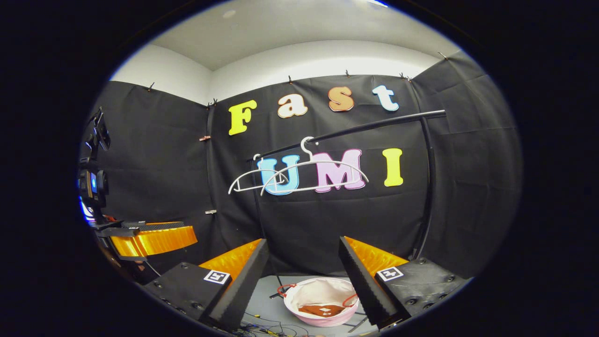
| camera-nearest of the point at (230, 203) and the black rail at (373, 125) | black rail at (373, 125) |
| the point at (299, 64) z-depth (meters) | 1.268 |
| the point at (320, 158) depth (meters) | 0.991 |
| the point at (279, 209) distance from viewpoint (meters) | 1.040 |
